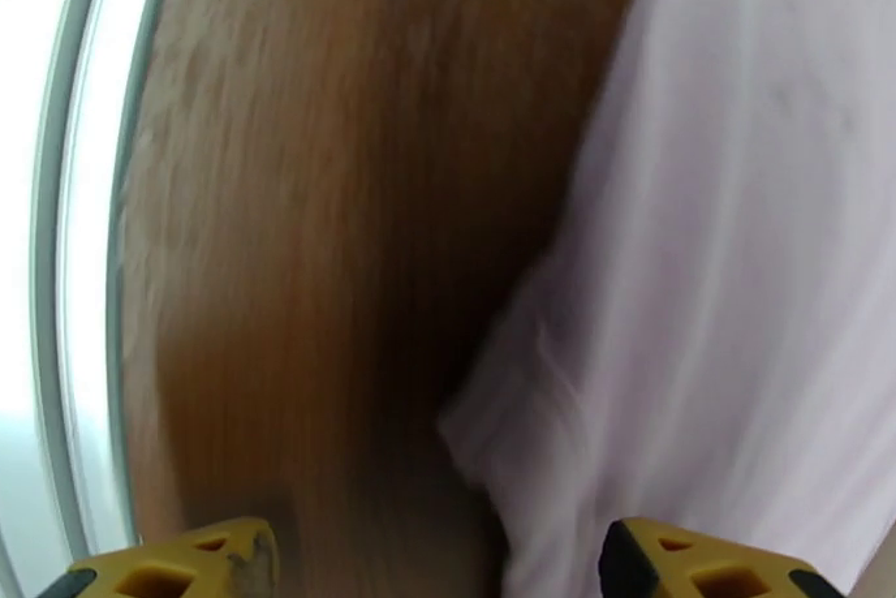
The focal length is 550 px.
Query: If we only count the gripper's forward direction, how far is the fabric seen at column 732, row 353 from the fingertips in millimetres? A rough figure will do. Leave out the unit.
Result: 49
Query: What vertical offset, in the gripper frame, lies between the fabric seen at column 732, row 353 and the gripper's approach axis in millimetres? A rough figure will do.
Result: 1 up
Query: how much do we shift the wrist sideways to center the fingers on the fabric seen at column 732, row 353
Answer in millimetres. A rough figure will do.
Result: 73 to the right
